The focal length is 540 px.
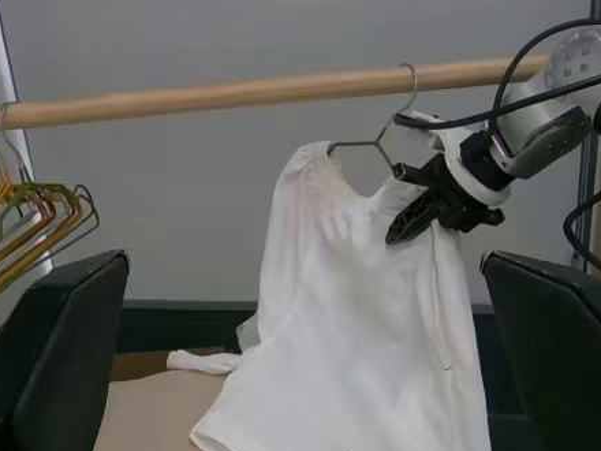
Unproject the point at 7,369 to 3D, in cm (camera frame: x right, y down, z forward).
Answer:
(-3.5, 1.7, 6.1)

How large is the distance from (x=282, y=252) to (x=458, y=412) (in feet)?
0.850

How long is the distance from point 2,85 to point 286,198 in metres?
0.962

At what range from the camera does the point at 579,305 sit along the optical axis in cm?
7.9

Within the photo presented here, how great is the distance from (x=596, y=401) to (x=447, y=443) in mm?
419

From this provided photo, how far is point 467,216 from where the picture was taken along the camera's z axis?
1.566 ft

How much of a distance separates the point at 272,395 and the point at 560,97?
0.369 m

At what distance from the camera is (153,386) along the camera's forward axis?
60.0 centimetres

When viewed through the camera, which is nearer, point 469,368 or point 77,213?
point 469,368

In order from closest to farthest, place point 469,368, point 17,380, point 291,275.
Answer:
point 17,380
point 469,368
point 291,275

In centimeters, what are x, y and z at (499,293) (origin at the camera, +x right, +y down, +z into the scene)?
(3.7, 1.3, 10.3)

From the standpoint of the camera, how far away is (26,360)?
0.062m

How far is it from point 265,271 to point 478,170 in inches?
10.88

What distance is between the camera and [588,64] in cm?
39.8

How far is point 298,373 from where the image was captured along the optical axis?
1.827 feet

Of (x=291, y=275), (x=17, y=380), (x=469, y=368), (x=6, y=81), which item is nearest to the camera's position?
(x=17, y=380)

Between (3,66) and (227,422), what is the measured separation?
1119 mm

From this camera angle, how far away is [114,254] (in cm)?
9.4

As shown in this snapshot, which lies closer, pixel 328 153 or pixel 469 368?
pixel 469 368

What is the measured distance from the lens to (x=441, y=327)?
492 millimetres

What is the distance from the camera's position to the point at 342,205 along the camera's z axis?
592 mm

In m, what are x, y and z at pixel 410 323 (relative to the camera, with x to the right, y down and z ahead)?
(0.103, 0.093, 0.522)

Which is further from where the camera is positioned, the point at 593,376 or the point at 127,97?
the point at 127,97
